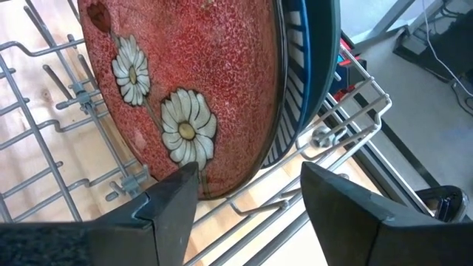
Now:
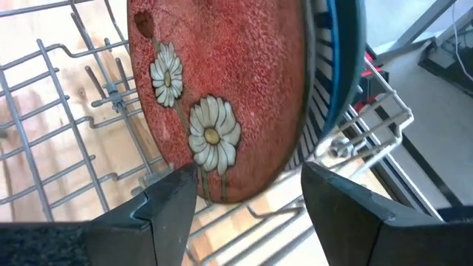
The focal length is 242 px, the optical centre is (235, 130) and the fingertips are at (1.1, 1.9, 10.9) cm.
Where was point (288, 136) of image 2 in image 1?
[267, 121]
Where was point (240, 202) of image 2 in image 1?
[223, 197]
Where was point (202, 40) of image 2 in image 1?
[165, 29]
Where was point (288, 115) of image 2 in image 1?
[264, 100]
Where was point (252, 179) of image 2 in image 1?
[233, 171]
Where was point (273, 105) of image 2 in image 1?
[247, 91]
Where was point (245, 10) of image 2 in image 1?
out of view
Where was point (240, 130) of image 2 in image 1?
[216, 121]
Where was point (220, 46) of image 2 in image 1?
[186, 35]
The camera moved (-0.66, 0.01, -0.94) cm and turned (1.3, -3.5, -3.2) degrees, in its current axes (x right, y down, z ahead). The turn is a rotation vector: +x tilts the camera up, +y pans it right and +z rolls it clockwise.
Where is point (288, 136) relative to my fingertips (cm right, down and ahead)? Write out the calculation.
Match in image 1: (267, 121)
Lens distortion: small
With the camera's turn undone = (267, 121) rotated by (-1.3, 3.5, 3.2) degrees = (282, 129)
Disparity in y = 129 − 136 = -7 px, too small to triangulate
Depth by eye ≈ 12.7 cm
Right of the camera = (x − centre x) × depth ÷ focal length = (288 − 235) × 12.7 ÷ 242 = 2.8 cm
Down from the camera = (y − centre y) × depth ÷ focal length = (136 − 130) × 12.7 ÷ 242 = 0.3 cm
From the fingertips = (right, down, depth) − fingertips = (2.8, 0.3, 12.7) − (1.1, 1.9, 10.9) = (1.7, -1.6, 1.8) cm
Between the fingers? no
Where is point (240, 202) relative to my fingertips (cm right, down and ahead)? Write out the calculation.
Match in image 1: (223, 197)
Lens distortion: small
With the camera's turn undone = (223, 197) rotated by (-1.3, 3.5, 3.2) degrees = (234, 202)
Disparity in x = 234 − 240 = -6 px, too small to triangulate
Depth by eye ≈ 17.0 cm
Right of the camera = (x − centre x) × depth ÷ focal length = (240 − 235) × 17.0 ÷ 242 = 0.4 cm
Down from the camera = (y − centre y) × depth ÷ focal length = (202 − 130) × 17.0 ÷ 242 = 5.1 cm
From the fingertips = (right, down, depth) − fingertips = (0.4, 5.1, 17.0) − (1.1, 1.9, 10.9) = (-0.7, 3.2, 6.1) cm
Between the fingers? no
